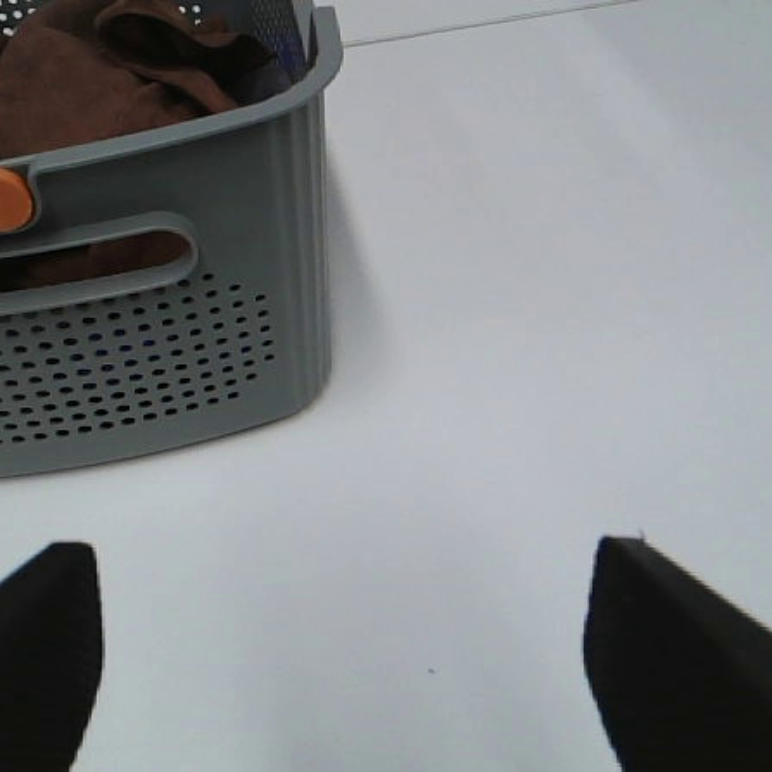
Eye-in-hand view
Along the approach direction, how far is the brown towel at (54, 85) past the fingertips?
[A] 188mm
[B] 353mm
[B]
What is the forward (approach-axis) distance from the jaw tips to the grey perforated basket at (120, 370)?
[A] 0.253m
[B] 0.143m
[A]
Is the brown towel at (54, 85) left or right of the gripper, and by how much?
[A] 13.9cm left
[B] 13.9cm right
[A]
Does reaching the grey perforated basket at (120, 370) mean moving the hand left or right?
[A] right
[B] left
[B]
